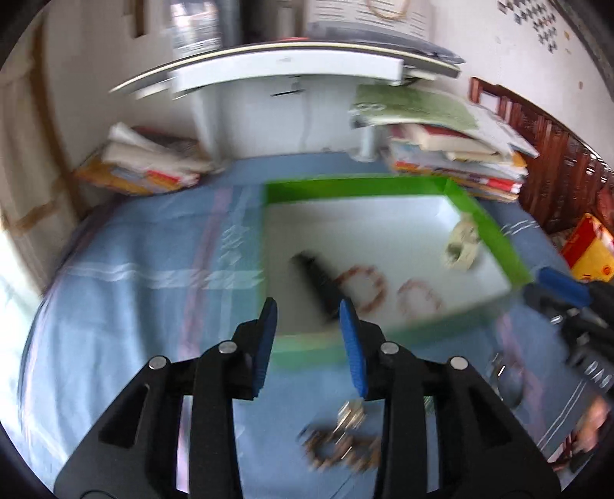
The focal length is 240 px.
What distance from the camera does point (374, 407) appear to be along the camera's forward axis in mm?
165

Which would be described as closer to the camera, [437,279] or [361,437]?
[361,437]

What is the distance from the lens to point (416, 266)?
274mm

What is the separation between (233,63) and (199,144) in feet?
1.115

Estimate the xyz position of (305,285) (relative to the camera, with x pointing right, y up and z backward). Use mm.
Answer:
(-1, -47, -258)

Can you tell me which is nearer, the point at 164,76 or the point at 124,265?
the point at 164,76

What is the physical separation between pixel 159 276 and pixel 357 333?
285 mm

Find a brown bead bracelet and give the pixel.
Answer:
(338, 447)

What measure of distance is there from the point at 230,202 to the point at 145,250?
0.163 metres

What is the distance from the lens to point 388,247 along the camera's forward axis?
0.978 feet

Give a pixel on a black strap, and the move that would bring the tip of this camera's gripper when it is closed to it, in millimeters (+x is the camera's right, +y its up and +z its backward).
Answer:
[317,276], offset (10, 2, -98)

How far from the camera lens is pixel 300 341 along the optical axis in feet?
0.469

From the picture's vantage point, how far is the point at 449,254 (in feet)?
0.873

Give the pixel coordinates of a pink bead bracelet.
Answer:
(420, 299)

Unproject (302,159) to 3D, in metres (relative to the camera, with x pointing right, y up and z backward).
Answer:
(-0.010, 0.194, -0.523)

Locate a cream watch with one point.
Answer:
(462, 246)

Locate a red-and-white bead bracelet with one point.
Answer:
(363, 282)

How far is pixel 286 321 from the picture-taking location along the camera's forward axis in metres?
0.224

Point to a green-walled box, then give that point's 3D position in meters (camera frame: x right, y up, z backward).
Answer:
(357, 188), at (0.067, 0.072, -0.302)

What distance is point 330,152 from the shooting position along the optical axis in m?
0.546

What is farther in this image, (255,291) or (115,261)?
(115,261)

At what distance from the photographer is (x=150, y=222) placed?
1.156 feet

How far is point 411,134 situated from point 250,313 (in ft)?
1.155
